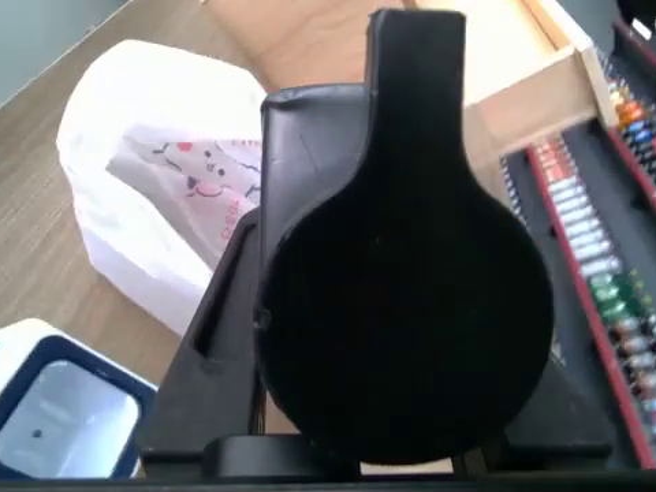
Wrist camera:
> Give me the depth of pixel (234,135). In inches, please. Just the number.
15.5
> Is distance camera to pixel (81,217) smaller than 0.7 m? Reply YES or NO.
YES
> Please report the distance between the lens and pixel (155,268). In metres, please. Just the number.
0.290
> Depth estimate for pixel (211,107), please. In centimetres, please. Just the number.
36.0
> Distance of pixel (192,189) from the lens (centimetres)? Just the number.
44.1
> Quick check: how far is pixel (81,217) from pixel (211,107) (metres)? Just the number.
0.134
